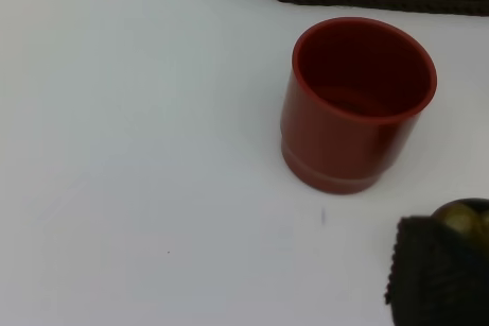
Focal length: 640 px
What is the Euclidean distance from the gripper fingertips to the cup at pixel <362, 85>?
roughly 33.0 cm
